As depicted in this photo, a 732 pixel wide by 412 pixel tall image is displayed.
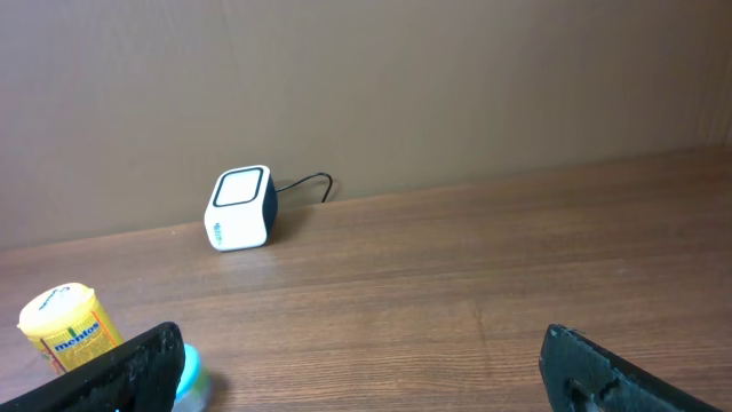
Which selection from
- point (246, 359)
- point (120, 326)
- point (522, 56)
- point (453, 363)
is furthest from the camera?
point (522, 56)

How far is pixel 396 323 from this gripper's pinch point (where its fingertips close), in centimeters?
27.5

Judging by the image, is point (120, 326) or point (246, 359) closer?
point (246, 359)

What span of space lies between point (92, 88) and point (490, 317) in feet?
2.241

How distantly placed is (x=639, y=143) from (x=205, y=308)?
26.63 inches

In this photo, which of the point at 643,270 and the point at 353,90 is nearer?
the point at 643,270

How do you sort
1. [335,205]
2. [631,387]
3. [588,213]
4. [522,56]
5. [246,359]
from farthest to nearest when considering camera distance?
1. [335,205]
2. [522,56]
3. [588,213]
4. [246,359]
5. [631,387]

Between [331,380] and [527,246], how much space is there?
0.266m

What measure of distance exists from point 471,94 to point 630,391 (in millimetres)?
555

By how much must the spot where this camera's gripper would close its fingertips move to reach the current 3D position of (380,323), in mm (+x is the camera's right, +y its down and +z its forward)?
(17, 80, 265)

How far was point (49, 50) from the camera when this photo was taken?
579mm

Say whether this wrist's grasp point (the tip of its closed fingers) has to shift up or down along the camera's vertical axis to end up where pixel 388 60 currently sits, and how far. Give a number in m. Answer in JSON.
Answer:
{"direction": "up", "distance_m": 0.251}

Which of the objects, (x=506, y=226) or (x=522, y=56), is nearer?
(x=506, y=226)

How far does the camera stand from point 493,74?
1.813ft

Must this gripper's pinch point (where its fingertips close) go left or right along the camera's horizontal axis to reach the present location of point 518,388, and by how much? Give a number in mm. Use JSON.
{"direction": "right", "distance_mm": 116}

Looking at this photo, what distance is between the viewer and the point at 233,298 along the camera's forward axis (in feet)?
1.449

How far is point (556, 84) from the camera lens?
552mm

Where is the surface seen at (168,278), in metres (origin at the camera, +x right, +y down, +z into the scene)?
(-0.267, 0.102, 0.508)

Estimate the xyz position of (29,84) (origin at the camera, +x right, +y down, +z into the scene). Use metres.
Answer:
(-0.547, -0.198, 0.603)

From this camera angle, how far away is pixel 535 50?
0.535 meters

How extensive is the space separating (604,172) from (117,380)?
0.644 m

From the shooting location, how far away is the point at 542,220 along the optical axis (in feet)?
1.548

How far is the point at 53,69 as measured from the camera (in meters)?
0.591

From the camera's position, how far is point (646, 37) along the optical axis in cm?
51.8

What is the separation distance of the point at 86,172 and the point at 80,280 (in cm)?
22.3

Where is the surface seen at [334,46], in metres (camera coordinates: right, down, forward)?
(-0.042, -0.235, 0.550)

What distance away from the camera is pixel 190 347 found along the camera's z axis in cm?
32.8
